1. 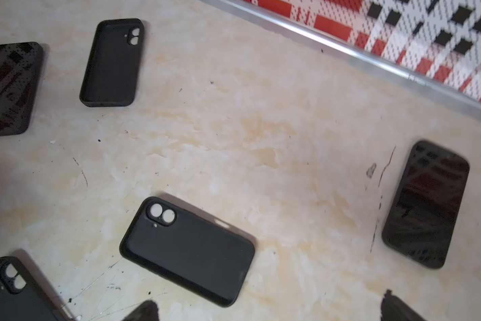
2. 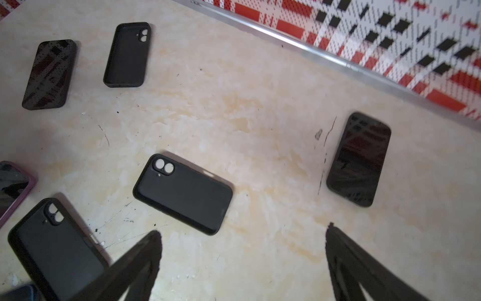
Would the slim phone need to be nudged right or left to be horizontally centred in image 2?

left

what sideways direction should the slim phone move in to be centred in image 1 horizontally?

left

